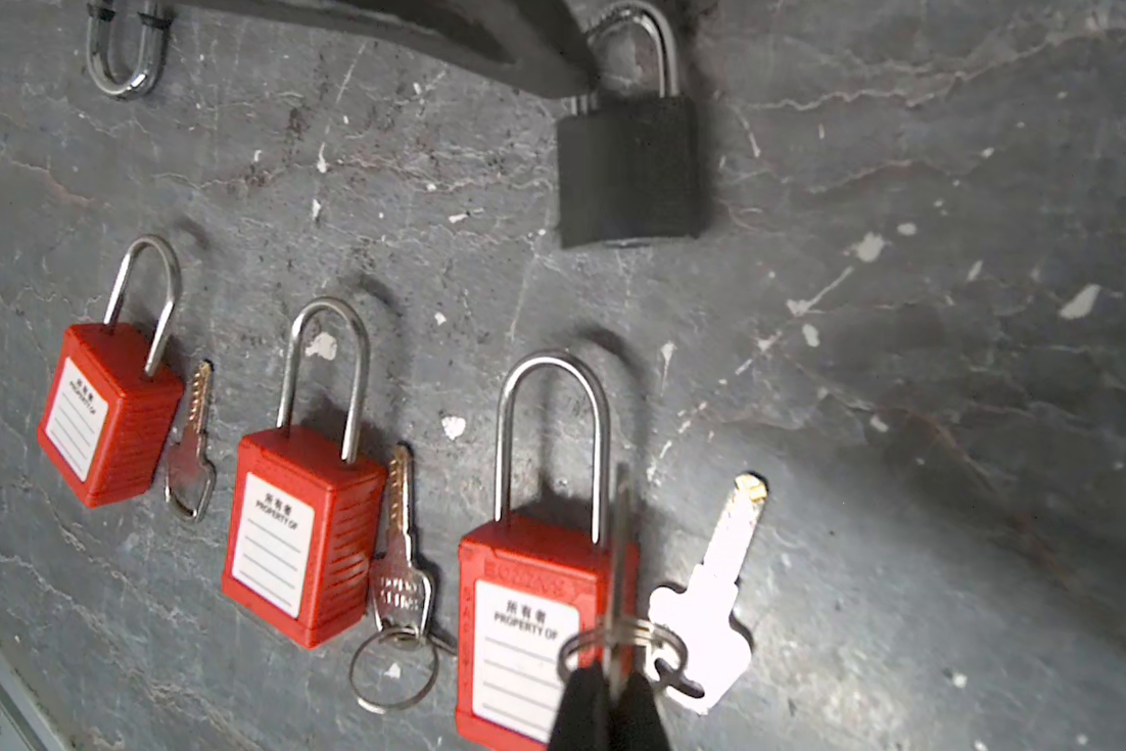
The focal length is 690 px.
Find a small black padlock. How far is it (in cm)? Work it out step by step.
Location: (626, 145)
Endpoints: (557, 125), (696, 120)
Apparent size = √((696 − 557)² + (125 − 120)²) = 139 px
Real size ≈ 3.2 cm
Depth = focal length × real size ÷ apparent size = 690 × 3.2 ÷ 139 = 15.9 cm
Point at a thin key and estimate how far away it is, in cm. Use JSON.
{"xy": [191, 469], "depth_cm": 23.3}
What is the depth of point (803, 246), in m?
0.144
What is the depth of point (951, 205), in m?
0.132
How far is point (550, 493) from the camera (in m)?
0.173
